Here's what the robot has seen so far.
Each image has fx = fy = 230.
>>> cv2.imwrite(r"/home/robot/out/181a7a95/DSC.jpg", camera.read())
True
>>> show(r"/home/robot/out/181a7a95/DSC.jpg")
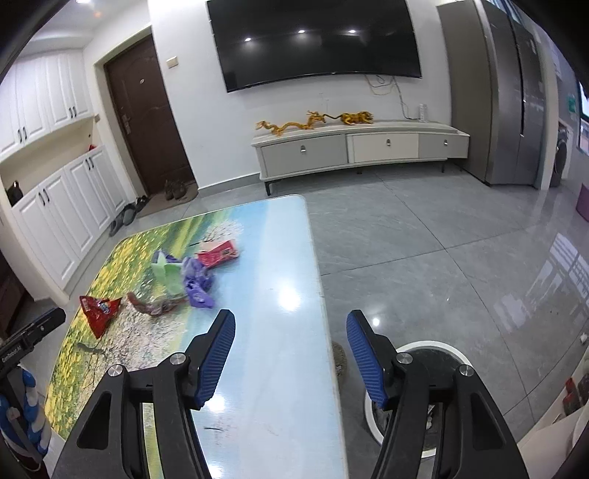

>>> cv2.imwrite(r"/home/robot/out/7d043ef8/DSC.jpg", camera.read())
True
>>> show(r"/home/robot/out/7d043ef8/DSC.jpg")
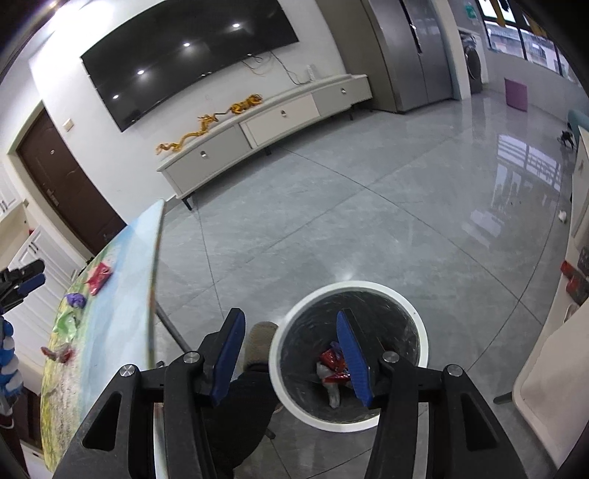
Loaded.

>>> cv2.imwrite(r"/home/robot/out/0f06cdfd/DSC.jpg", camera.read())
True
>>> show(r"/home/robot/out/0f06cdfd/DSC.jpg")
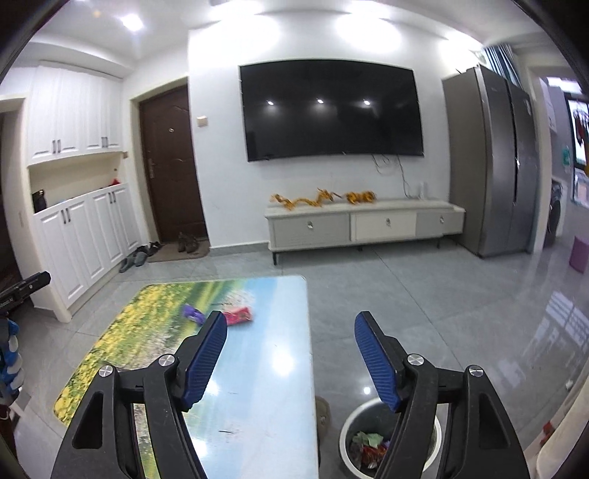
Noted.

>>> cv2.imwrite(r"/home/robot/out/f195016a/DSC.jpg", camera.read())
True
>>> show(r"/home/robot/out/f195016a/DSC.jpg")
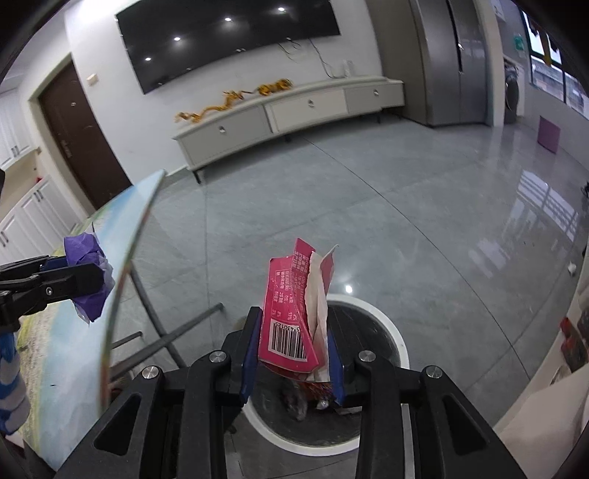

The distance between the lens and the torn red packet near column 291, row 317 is 0.102 m.
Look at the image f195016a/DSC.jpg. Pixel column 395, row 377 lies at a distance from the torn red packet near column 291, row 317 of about 0.054 m.
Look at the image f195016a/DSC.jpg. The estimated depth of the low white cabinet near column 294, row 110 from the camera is 1.349 m.
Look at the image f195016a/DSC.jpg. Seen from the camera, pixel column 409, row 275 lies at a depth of 0.640 m.
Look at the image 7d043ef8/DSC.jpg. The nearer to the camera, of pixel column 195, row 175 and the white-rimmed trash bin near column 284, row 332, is the white-rimmed trash bin near column 284, row 332.
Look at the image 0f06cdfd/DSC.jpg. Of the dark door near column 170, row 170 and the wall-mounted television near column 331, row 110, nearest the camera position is the wall-mounted television.
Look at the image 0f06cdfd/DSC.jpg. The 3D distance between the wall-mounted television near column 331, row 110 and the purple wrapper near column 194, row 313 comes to 1.759 m.
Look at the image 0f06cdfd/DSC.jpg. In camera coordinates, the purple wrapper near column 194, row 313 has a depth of 0.503 m.
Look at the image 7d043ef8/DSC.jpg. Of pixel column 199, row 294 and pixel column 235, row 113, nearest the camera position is pixel column 199, row 294.
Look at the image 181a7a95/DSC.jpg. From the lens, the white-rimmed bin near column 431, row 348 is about 0.386 m away.
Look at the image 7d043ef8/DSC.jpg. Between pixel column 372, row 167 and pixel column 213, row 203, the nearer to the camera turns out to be pixel column 372, row 167.
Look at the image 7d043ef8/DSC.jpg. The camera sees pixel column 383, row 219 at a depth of 0.822 m.
